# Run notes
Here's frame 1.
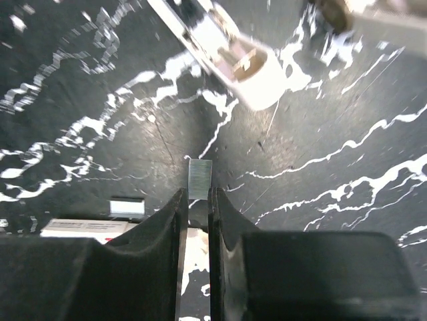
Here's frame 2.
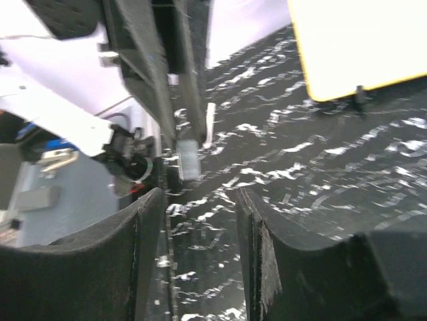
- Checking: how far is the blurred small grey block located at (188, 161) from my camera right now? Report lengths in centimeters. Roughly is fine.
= 16
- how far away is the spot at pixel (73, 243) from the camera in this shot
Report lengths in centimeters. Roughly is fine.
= 7
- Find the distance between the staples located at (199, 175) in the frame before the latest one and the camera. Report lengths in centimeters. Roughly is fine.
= 15
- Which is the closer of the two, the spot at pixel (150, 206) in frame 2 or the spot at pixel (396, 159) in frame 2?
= spot at pixel (150, 206) in frame 2
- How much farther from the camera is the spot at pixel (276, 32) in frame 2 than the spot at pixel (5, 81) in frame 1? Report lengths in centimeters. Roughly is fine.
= 49
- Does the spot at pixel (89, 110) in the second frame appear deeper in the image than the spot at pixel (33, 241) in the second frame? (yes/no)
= yes
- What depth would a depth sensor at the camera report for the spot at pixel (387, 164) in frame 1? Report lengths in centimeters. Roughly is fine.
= 18
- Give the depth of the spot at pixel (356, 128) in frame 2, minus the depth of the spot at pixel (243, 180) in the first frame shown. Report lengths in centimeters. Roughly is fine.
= 27
